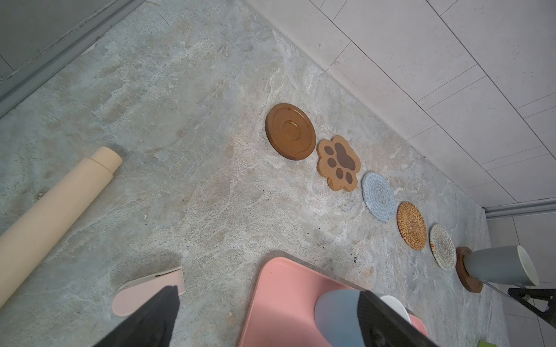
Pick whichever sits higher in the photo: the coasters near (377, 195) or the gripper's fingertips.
In the photo, the coasters near (377, 195) appears higher than the gripper's fingertips.
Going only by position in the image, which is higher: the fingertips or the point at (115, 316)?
In the image, the fingertips appear higher than the point at (115, 316).
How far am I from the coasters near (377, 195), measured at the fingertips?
Around 42.3 cm, I'd say.
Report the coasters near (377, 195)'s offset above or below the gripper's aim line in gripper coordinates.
The gripper should go 14.0 cm down.
